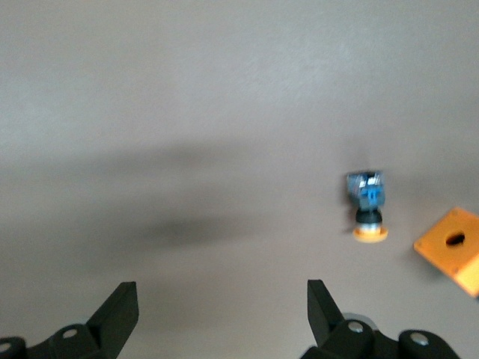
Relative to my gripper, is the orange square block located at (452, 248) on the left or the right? Right.
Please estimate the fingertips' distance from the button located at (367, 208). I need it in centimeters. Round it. 22 cm.
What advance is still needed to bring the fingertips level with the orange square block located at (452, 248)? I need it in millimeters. 154 mm.
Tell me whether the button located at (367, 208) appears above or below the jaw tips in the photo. Above.
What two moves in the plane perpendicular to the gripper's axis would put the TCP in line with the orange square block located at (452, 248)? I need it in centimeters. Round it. 25 cm right; 4 cm down.
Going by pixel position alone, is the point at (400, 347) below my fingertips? Yes.
